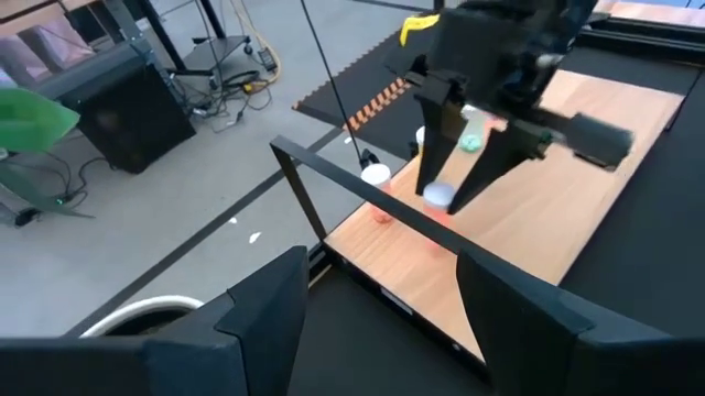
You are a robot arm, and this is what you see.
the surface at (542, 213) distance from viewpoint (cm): 34
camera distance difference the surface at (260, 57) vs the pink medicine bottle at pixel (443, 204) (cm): 248
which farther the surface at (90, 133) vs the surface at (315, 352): surface at (90, 133)
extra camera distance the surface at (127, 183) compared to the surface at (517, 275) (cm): 198
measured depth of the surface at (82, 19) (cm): 196
